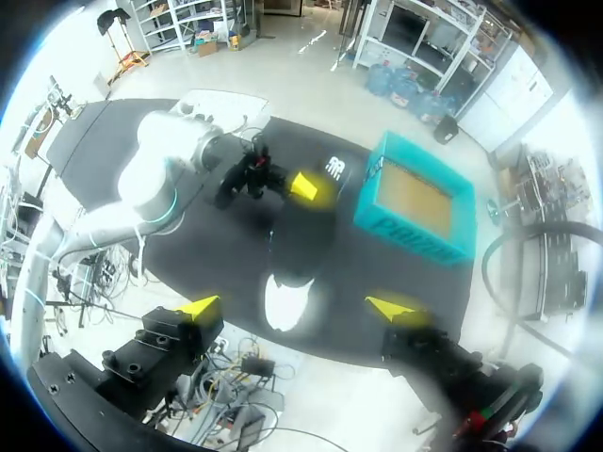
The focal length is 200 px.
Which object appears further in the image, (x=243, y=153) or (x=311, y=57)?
(x=311, y=57)

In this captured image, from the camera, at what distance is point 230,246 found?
547mm

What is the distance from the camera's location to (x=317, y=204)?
289 mm

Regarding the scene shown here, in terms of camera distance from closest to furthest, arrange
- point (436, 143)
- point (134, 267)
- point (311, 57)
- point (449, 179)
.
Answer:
point (449, 179) → point (134, 267) → point (436, 143) → point (311, 57)

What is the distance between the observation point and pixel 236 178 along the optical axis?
27.9cm

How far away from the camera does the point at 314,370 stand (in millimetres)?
1061

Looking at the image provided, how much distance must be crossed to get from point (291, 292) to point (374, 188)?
31.5 cm

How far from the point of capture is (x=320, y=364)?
1.07 m

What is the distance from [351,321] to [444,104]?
240.1 cm

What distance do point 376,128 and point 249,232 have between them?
1797 mm

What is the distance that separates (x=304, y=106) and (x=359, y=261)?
177.6 cm

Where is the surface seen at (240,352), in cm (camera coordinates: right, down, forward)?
(-33.2, 75.7, 100.8)

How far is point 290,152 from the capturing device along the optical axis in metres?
0.64

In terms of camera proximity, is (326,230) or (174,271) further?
(174,271)

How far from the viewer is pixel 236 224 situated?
0.56 meters

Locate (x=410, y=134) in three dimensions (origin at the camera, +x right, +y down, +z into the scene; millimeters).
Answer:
(1244, -1018, 1713)

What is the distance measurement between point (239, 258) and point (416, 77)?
2.99m

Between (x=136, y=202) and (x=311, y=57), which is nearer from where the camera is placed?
(x=136, y=202)

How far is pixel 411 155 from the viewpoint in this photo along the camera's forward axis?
556mm

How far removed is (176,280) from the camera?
511 millimetres

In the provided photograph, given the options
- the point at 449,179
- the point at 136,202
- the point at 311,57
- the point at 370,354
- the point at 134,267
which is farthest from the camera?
the point at 311,57

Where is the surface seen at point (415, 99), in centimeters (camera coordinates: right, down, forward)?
(137.5, -148.1, 161.3)

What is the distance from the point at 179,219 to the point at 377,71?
2.35m
